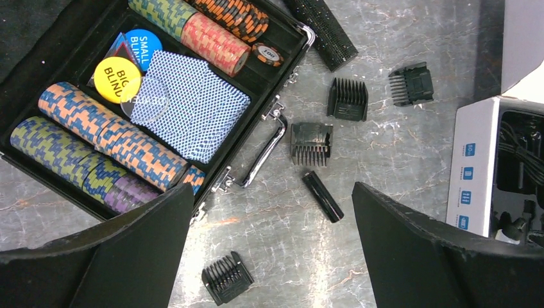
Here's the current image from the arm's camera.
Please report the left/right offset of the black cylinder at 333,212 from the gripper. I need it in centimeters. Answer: Right by 7.0 cm
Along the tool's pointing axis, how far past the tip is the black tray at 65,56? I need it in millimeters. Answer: 181 mm
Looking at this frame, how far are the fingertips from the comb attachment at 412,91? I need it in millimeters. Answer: 290 mm
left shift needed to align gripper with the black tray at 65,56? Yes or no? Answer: Yes
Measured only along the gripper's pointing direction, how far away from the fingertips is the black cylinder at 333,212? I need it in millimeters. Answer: 77 mm
